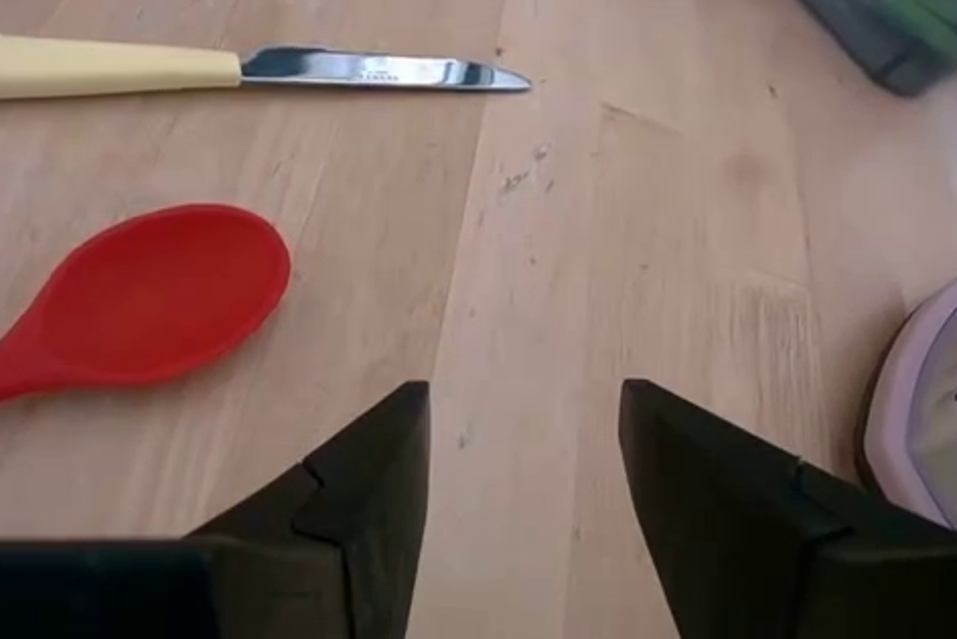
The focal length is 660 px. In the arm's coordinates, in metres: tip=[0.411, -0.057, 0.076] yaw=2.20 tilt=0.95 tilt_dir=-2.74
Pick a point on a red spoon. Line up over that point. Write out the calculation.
Red spoon: at (114, 321)
Spot straight below the gripper: (416, 510)
Gap right in the image ≈ -0.080 m
Gap up in the image ≈ 0.035 m
Image right, in the arm's axes = (cos(yaw), sin(yaw)) = (cos(2.20), sin(2.20)) = (-0.589, 0.808)
Image up, in the arm's axes = (-sin(yaw), cos(yaw)) = (-0.808, -0.589)
Move = gap right × image right + gap up × image up = -0.080 × (-0.589, 0.808) + 0.035 × (-0.808, -0.589) = (0.019, -0.085) m
Goal = tip + move = (0.411, -0.057) + (0.019, -0.085) = (0.430, -0.142) m
Length of the move = √(0.019² + (-0.085)²) = 0.087 m
Lined up before moving (within 0.02 m)? 0.087 ≥ 0.02, so no
